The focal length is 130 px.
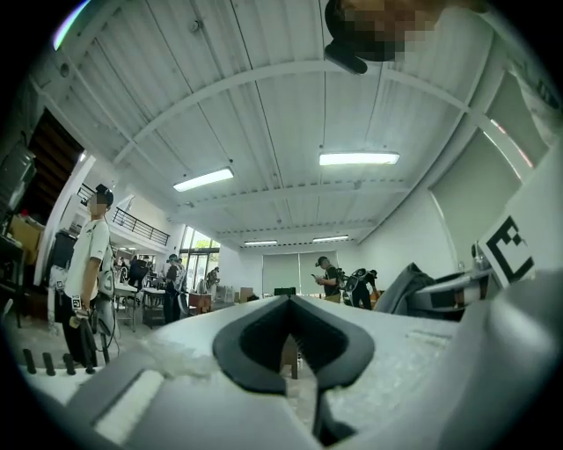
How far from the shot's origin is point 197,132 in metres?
1.366

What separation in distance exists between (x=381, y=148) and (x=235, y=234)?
4543mm

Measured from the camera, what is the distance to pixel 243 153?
5.831ft

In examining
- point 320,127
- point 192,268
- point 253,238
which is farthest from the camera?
point 192,268

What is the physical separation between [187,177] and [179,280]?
2064 mm

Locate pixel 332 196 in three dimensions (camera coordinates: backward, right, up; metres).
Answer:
(-2.739, 1.021, 0.662)

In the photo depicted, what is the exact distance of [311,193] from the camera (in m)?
2.397

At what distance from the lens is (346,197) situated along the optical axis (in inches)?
108.24

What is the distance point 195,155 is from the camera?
5.560ft

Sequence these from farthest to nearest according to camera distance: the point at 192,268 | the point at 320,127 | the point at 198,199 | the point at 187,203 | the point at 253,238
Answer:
the point at 192,268 → the point at 253,238 → the point at 198,199 → the point at 187,203 → the point at 320,127

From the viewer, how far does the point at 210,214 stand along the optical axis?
10.920ft

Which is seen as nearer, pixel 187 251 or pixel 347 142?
pixel 347 142

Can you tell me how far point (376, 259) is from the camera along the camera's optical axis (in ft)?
12.597

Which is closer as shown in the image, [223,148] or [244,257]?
[223,148]

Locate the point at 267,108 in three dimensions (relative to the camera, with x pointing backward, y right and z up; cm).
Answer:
(-121.8, -19.5, 136.4)

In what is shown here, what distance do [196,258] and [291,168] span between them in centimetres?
634.7

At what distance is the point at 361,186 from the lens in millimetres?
2276

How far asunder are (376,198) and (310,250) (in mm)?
3391

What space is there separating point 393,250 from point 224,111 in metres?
4.569

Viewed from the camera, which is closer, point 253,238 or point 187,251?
point 253,238

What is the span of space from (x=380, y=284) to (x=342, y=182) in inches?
138.62

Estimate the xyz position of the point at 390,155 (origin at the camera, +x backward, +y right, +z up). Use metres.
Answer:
(-1.368, 1.406, 0.963)

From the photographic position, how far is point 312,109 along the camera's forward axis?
1.226 meters
